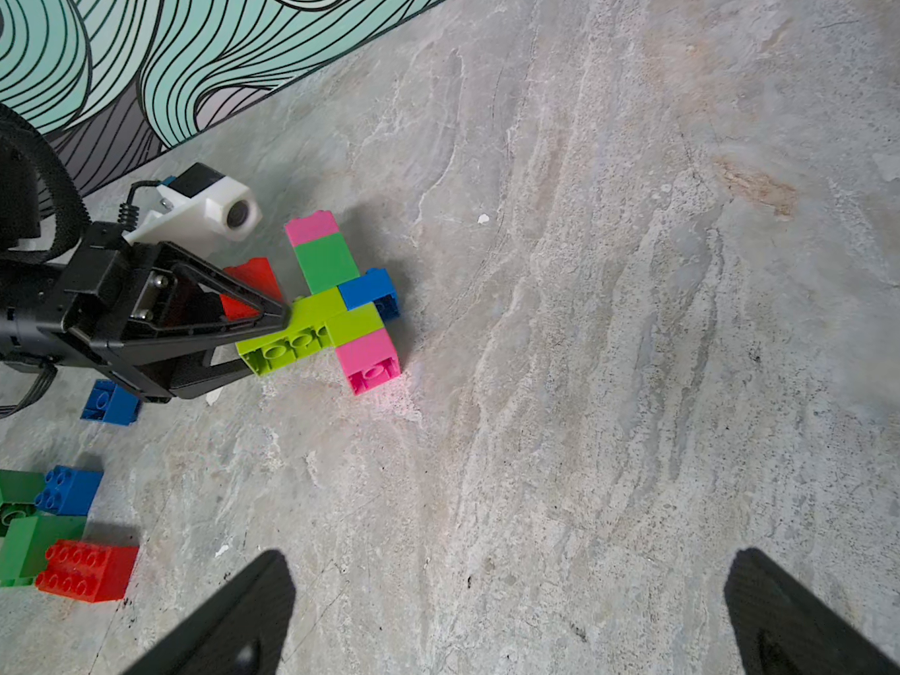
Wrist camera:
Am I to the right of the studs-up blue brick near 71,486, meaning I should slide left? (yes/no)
Yes
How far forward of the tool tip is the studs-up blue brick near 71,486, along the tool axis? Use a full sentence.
In the gripper's forward direction, the gap from the tips to the studs-up blue brick near 71,486 measures 18.6 cm.
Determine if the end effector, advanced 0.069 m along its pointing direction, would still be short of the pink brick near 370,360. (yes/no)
Yes
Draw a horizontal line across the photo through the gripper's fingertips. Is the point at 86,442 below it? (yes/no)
No.
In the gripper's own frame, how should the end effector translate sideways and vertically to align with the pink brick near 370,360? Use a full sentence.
The sideways and vertical offset from the gripper's axis to the pink brick near 370,360 is 7.9 cm to the left and 5.2 cm down.
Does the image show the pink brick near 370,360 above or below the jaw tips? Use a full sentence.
In the image, the pink brick near 370,360 is above the jaw tips.
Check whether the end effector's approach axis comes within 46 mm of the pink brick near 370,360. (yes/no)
No
